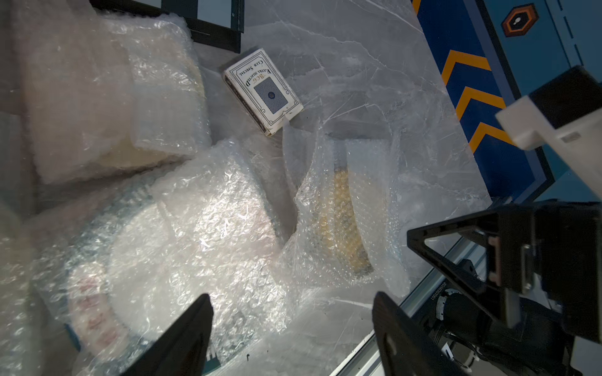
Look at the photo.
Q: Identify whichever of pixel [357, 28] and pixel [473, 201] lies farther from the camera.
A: Pixel [473, 201].
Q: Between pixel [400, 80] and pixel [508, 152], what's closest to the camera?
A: Pixel [400, 80].
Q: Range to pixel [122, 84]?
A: About 200 mm.
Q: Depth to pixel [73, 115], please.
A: About 184 mm.
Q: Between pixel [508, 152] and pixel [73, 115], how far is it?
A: About 709 mm.
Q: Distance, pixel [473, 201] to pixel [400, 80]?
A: About 275 mm.
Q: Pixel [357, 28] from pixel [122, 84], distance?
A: About 359 mm.
